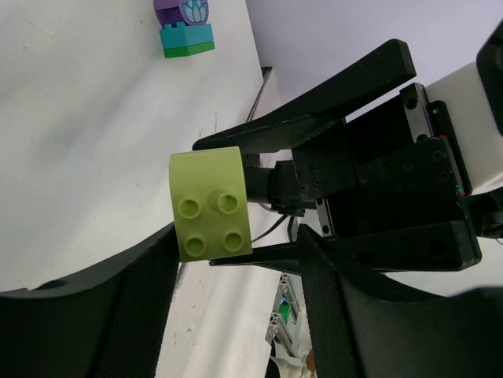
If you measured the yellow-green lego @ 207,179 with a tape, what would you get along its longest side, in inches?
About 1.8 in.
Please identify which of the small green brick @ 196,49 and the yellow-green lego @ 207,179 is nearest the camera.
The yellow-green lego, by the look of it.
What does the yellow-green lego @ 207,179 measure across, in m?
I'd estimate 0.030 m.
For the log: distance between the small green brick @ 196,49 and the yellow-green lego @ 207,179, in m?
About 0.270 m apart.
